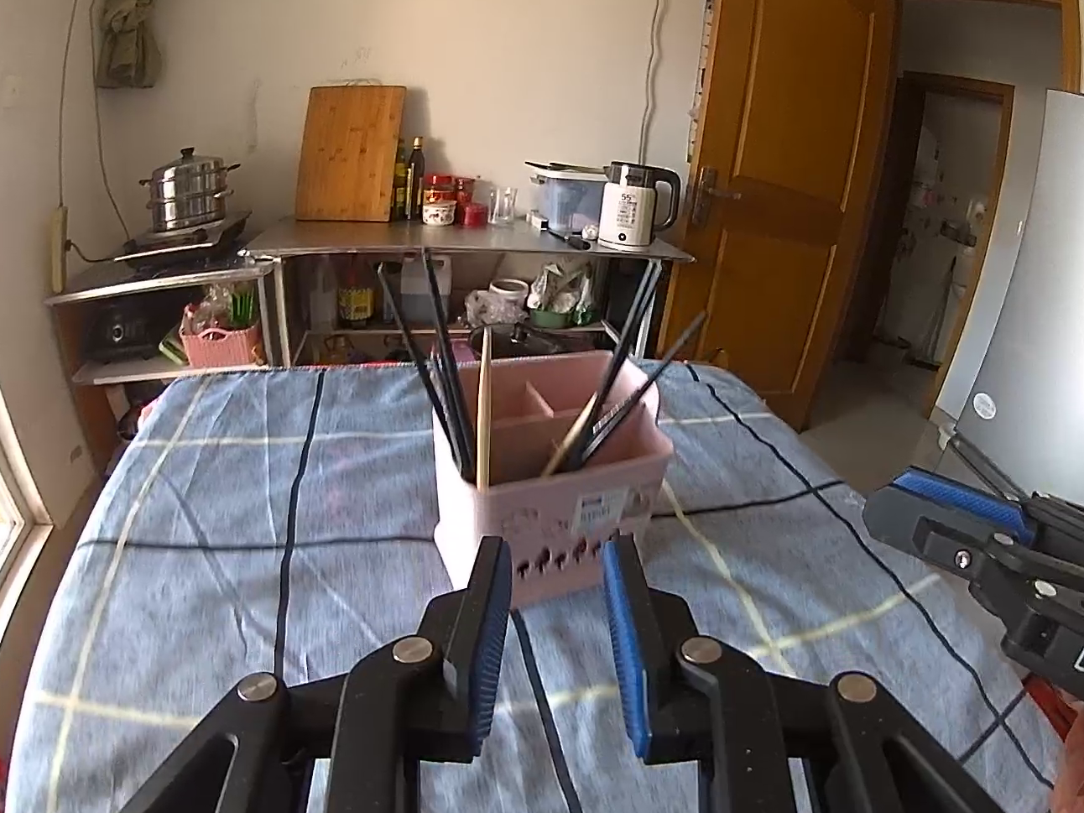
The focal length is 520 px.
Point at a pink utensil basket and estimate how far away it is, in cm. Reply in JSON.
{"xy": [556, 521], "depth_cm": 32.3}
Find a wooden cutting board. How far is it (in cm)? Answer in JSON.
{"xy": [346, 165], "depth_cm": 133.3}
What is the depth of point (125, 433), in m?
1.156
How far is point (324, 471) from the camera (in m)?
0.433
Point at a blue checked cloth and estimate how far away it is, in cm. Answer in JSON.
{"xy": [169, 601], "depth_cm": 27.8}
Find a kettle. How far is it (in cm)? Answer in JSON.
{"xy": [631, 226], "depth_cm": 129.1}
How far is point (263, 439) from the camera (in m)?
0.465
